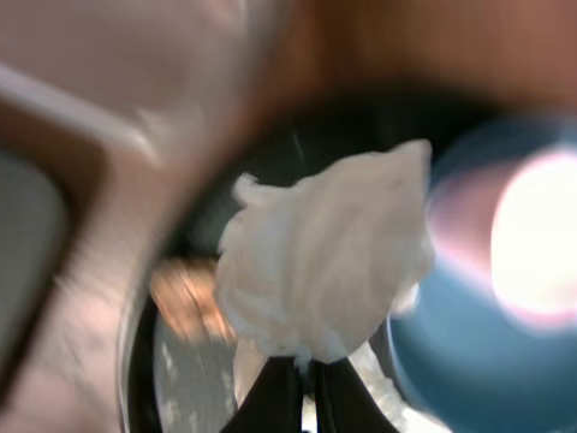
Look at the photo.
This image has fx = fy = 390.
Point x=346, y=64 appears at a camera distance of 250 mm.
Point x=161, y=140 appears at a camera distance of 233 mm.
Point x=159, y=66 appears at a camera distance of 230 mm.
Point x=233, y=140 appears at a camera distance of 241 mm.
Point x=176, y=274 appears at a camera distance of 220 mm.
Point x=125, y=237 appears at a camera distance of 234 mm.
